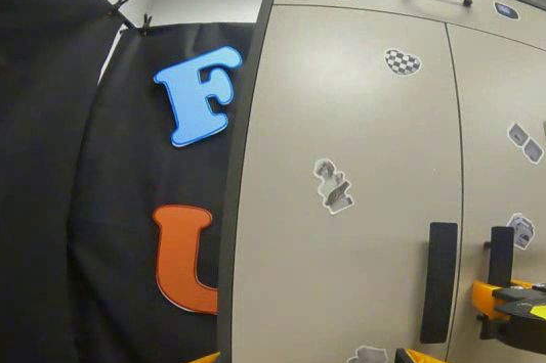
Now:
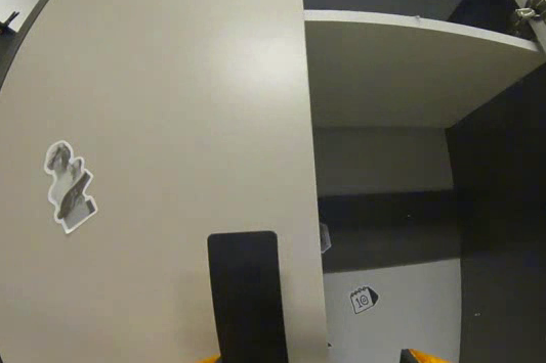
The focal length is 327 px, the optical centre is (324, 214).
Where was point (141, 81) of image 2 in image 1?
[377, 132]
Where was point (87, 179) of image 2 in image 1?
[347, 185]
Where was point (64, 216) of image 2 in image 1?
[329, 204]
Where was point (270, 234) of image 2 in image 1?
[455, 226]
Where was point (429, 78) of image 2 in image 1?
hidden
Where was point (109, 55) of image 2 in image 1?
[349, 107]
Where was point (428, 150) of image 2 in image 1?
hidden
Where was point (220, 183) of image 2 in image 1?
[423, 197]
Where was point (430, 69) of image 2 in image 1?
hidden
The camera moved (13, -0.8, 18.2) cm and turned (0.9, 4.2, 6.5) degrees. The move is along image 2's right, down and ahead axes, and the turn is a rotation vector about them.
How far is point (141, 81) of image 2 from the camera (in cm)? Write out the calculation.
Match in image 1: (377, 132)
Lens distortion: too large to triangulate
Estimated depth ≈ 15.9 cm
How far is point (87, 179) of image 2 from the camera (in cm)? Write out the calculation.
Match in image 1: (347, 185)
Lens distortion: too large to triangulate
Estimated depth ≈ 15.0 cm
